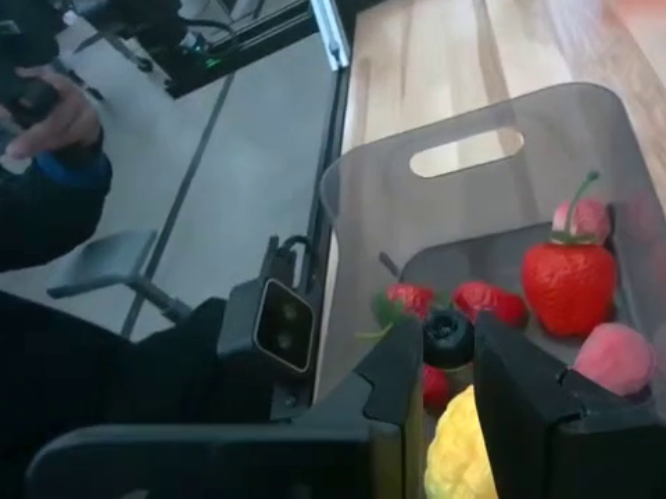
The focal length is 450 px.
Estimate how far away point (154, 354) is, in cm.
66.3
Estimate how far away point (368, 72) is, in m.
0.436
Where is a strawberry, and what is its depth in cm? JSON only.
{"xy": [569, 268], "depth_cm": 19.3}
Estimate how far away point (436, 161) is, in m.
0.226
